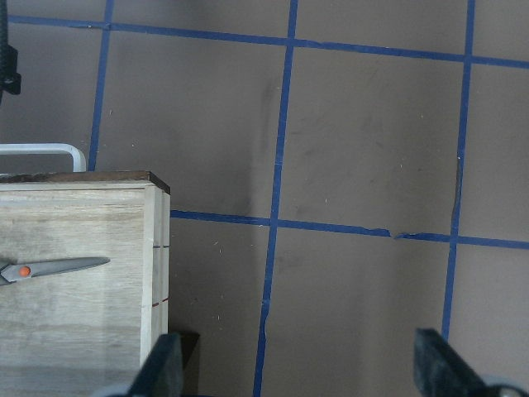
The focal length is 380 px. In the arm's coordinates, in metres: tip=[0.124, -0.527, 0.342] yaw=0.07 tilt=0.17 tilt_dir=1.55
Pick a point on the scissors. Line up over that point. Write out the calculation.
Scissors: pixel (11, 273)
Spot straight below the gripper: (274, 261)
Gap right in the picture ~ -0.265 m
Gap up in the picture ~ 0.004 m
Picture right, in the arm's axes = (cos(yaw), sin(yaw)) = (cos(0.07), sin(0.07)) = (0.998, 0.070)
Picture up, in the arm's axes = (-sin(yaw), cos(yaw)) = (-0.070, 0.998)
Move = gap right * picture right + gap up * picture up = -0.265 * (0.998, 0.070) + 0.004 * (-0.070, 0.998) = (-0.265, -0.015) m
Target = tip + move = (0.124, -0.527) + (-0.265, -0.015) = (-0.141, -0.542) m
Distance to move = sqrt((-0.265)**2 + (-0.015)**2) = 0.265 m
Lined up already (within 0.02 m)? 0.265 >= 0.02, so no
